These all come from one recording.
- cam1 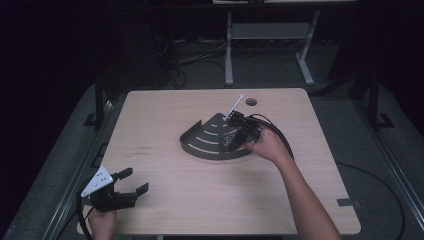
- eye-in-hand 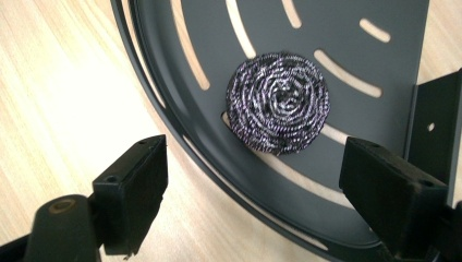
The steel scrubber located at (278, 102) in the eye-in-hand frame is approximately 5.9 centimeters in width.
